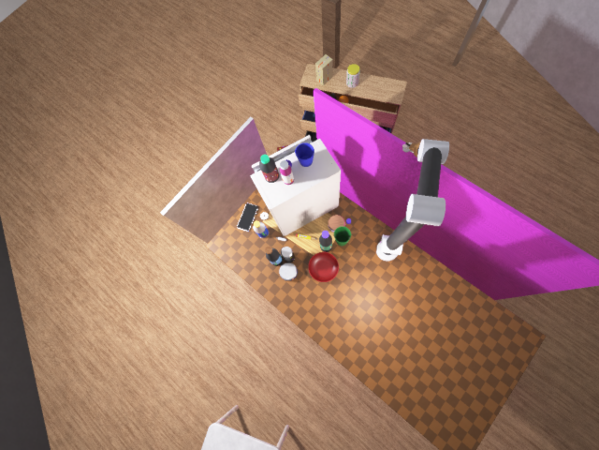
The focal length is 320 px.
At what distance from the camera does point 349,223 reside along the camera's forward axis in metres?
1.60

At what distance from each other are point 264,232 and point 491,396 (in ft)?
3.95

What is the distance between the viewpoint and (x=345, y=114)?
1562mm

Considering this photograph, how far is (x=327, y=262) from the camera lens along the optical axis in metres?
1.56

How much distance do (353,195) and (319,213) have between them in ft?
2.76

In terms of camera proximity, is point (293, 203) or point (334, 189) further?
point (334, 189)

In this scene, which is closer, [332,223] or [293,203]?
[293,203]

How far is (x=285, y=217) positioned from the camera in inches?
55.43

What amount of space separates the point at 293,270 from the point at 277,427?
1.36 m

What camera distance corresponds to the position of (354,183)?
7.103 ft

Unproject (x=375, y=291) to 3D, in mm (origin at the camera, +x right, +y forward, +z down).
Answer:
(358, 1503, 309)

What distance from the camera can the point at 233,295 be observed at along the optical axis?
8.197 ft

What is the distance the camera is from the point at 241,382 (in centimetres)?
231.0

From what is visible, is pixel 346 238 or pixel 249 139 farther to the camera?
pixel 249 139

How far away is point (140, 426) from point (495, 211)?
8.663ft

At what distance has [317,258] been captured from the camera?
1562 millimetres

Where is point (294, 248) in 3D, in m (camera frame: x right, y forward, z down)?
(-0.026, 1.600, 0.119)
